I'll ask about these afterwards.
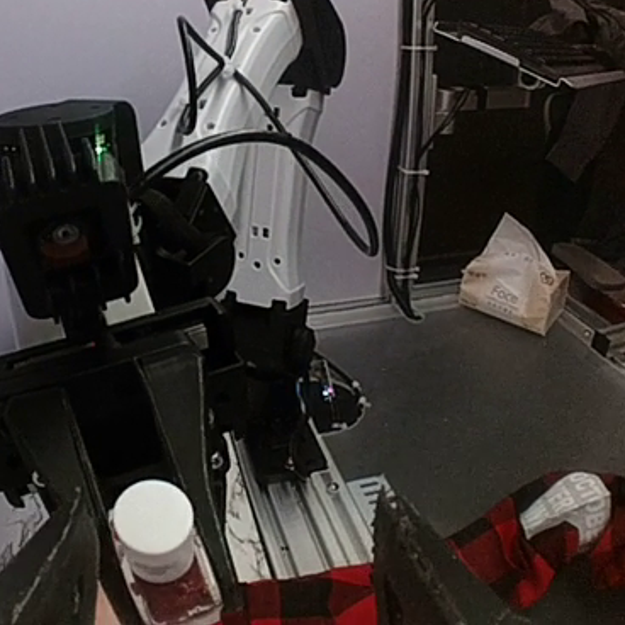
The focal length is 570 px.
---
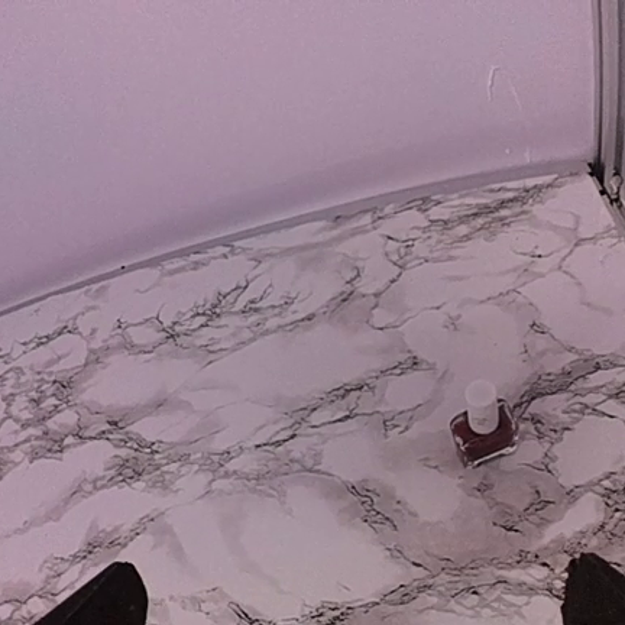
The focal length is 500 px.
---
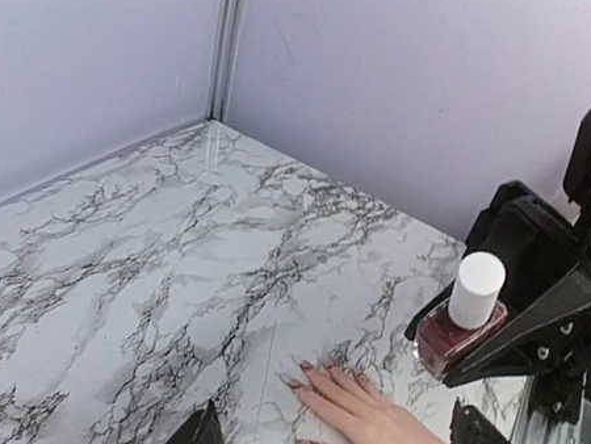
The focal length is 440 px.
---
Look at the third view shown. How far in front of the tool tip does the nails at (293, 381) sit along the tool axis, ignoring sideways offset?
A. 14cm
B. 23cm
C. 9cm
B.

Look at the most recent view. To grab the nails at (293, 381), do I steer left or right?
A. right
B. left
B.

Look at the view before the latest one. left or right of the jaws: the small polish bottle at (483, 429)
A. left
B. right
B.

